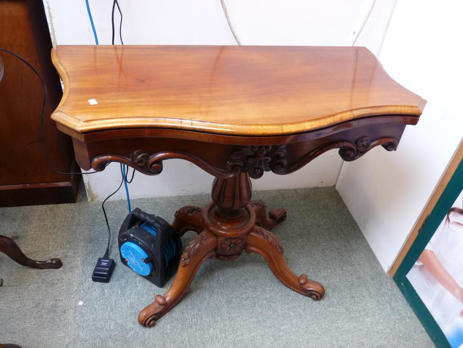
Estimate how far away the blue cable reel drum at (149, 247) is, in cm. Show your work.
Opposite edges: (120, 227), (178, 264)
Real span ≈ 21.2 cm
Span in the image = sqrt((178 - 120)^2 + (264 - 227)^2) = 69 px
Focal length ≈ 340 px
Distance = focal length * real span / span in the image = 340 * 21.2 / 69 = 104.5 cm
